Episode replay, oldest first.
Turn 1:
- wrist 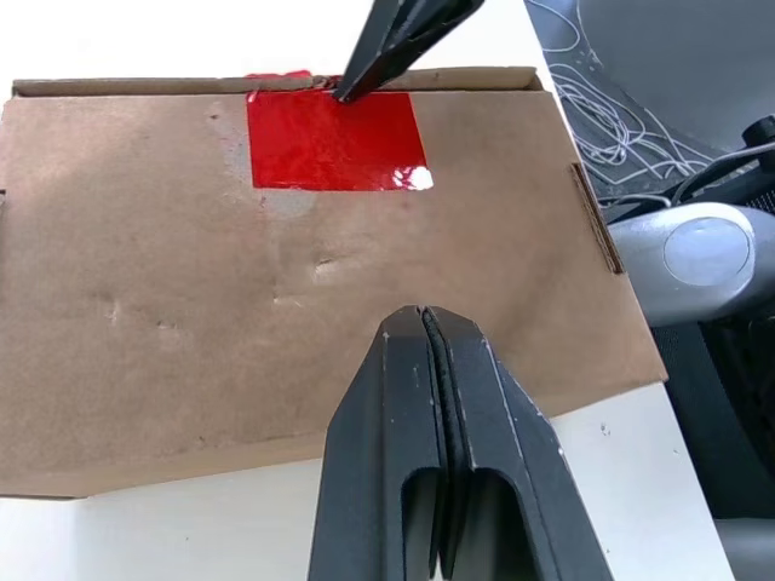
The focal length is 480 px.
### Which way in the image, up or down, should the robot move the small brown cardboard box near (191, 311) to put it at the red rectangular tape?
up

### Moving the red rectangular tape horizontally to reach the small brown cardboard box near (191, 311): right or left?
left

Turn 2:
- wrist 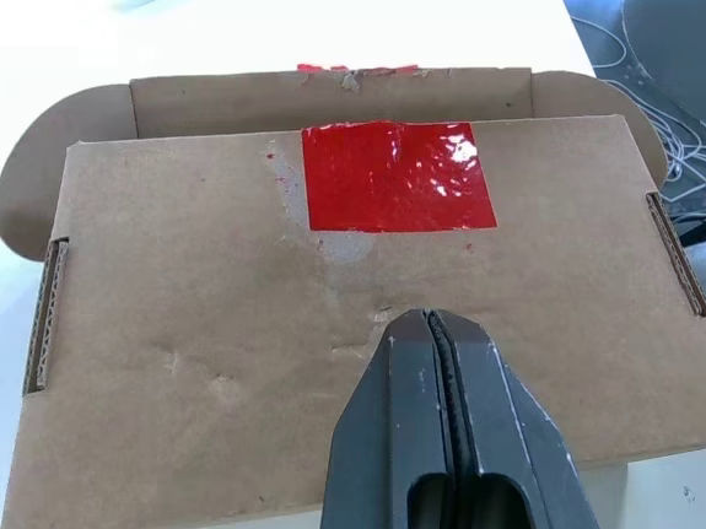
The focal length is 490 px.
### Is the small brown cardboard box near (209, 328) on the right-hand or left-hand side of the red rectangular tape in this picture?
left

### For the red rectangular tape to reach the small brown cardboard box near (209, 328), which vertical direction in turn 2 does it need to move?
down

